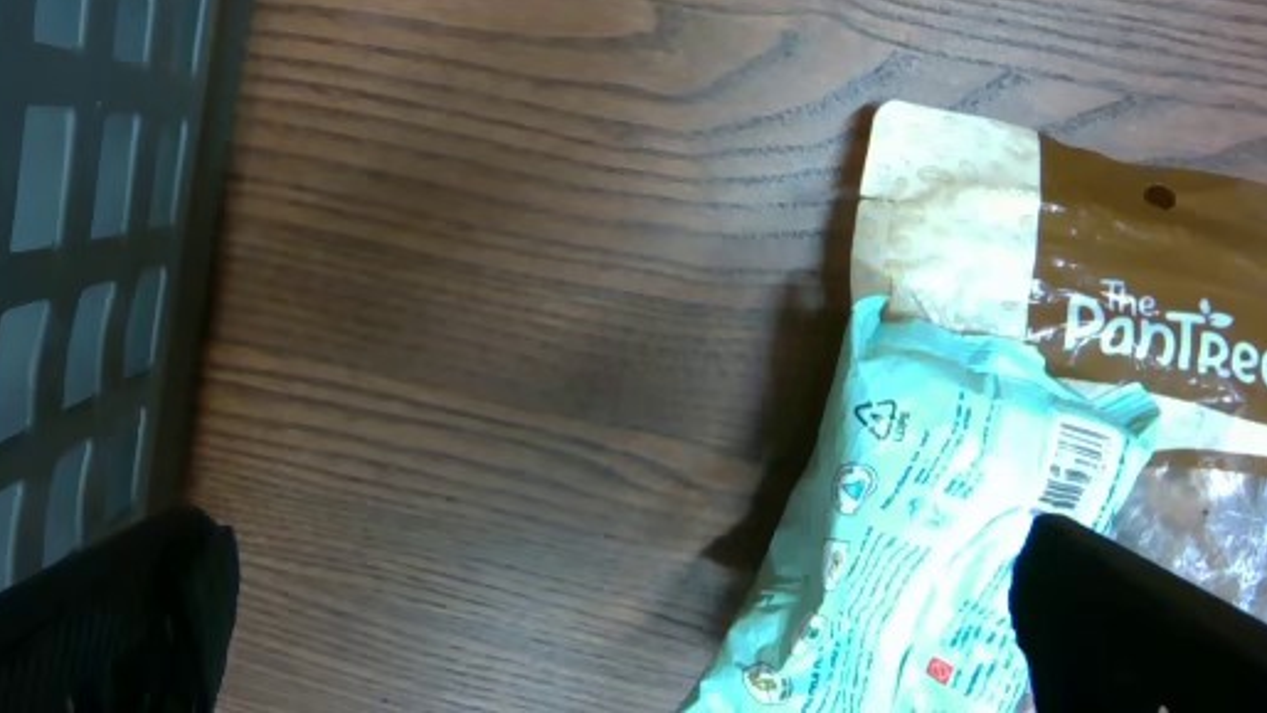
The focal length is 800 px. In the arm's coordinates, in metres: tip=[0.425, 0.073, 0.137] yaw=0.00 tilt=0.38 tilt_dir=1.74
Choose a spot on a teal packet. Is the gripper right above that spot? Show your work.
Teal packet: at (967, 450)
Where the gripper would land: (636, 343)
Gap right in the picture ≈ 0.077 m
Gap up in the picture ≈ -0.013 m
Picture right, in the arm's axes = (cos(yaw), sin(yaw)) = (cos(0.00), sin(0.00)) = (1.000, 0.000)
Picture up, in the arm's axes = (-sin(yaw), cos(yaw)) = (0.000, 1.000)
Move = gap right × picture right + gap up × picture up = 0.077 × (1.000, 0.000) + (-0.013) × (0.000, 1.000) = (0.077, -0.013) m
Goal = tip + move = (0.425, 0.073) + (0.077, -0.013) = (0.502, 0.060) m
Distance to move = √(0.077² + (-0.013)²) = 0.078 m
Lined up (within 0.02 m)? 0.078 ≥ 0.02, so no
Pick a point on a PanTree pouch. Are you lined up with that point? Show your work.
PanTree pouch: at (1186, 282)
Where the gripper would land: (636, 343)
Gap right in the picture ≈ 0.137 m
Gap up in the picture ≈ 0.023 m
Picture right, in the arm's axes = (cos(yaw), sin(yaw)) = (cos(0.00), sin(0.00)) = (1.000, 0.000)
Picture up, in the arm's axes = (-sin(yaw), cos(yaw)) = (0.000, 1.000)
Move = gap right × picture right + gap up × picture up = 0.137 × (1.000, 0.000) + 0.023 × (0.000, 1.000) = (0.137, 0.023) m
Goal = tip + move = (0.425, 0.073) + (0.137, 0.023) = (0.562, 0.096) m
Distance to move = √(0.137² + 0.023²) = 0.139 m
Lined up (within 0.02 m)? 0.139 ≥ 0.02, so no
